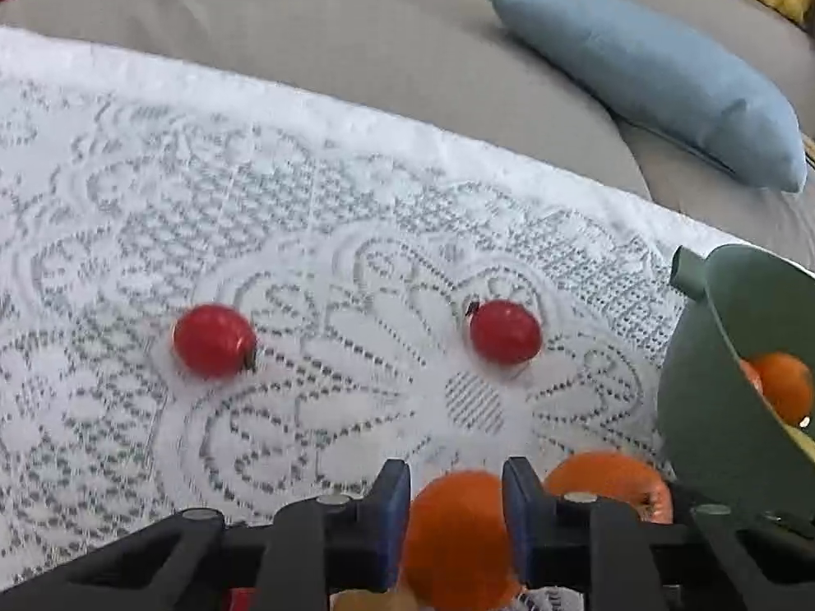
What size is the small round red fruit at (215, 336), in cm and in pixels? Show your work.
Real size ≈ 2.7 cm
Edges: (215, 304), (215, 377)
Apparent size = 377 − 304 = 73 px
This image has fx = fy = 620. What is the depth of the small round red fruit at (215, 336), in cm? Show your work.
Depth = focal length × real size / apparent size = 620 × 2.7 / 73 = 22.9 cm
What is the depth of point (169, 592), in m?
0.070
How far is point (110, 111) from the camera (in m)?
0.322
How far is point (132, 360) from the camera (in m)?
0.212
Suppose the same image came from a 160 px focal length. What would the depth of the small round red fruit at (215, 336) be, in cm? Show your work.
Depth = focal length × real size / apparent size = 160 × 2.7 / 73 = 5.9 cm
